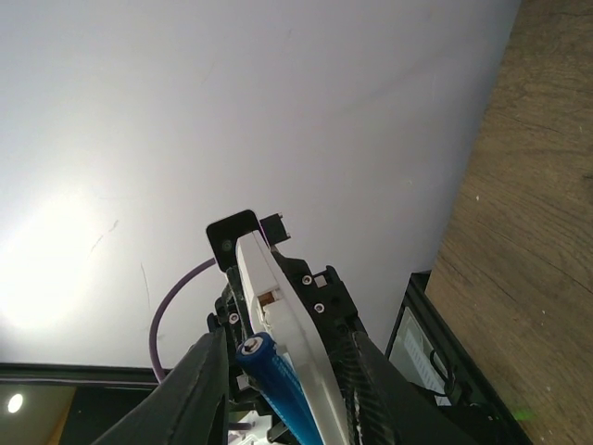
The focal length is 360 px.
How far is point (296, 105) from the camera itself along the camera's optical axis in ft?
1.88

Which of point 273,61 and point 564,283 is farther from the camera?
point 273,61

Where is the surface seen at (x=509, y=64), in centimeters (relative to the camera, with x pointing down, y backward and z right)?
(-21.5, -48.6, 29.1)

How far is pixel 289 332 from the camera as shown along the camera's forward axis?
3.74 inches

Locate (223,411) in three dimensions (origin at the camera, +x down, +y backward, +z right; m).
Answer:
(0.046, -0.087, -0.017)

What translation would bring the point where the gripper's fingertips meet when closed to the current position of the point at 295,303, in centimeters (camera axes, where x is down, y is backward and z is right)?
(-1.0, -1.2, -0.1)

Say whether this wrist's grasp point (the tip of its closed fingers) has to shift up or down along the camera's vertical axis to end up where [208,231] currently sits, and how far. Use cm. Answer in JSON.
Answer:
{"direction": "up", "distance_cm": 2.8}

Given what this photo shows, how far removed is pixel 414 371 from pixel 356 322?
1.628ft

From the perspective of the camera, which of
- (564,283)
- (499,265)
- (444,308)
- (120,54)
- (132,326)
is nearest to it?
(564,283)

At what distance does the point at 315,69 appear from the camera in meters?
0.55

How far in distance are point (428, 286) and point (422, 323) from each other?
0.07 metres

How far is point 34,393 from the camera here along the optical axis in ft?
2.70

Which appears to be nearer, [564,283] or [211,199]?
[564,283]

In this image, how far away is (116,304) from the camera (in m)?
0.71

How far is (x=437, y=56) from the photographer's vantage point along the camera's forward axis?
55.4 centimetres

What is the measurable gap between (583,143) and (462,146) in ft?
0.85

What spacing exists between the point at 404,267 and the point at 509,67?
38.8 cm

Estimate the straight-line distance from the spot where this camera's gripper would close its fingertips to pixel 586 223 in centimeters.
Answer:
39.0

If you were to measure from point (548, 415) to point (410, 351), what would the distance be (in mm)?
319

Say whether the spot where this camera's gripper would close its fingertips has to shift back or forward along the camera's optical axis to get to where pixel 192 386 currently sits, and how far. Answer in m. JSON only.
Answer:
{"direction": "back", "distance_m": 0.031}

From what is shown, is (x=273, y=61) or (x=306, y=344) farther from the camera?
(x=273, y=61)

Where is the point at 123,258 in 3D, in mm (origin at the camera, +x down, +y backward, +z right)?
(66, -668, -318)

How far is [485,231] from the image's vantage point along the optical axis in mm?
507

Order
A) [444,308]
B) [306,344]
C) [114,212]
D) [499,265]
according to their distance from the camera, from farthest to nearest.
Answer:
[114,212] → [444,308] → [499,265] → [306,344]

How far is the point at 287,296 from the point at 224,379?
32 millimetres

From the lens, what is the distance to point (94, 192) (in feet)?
2.00

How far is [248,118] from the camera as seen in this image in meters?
0.58
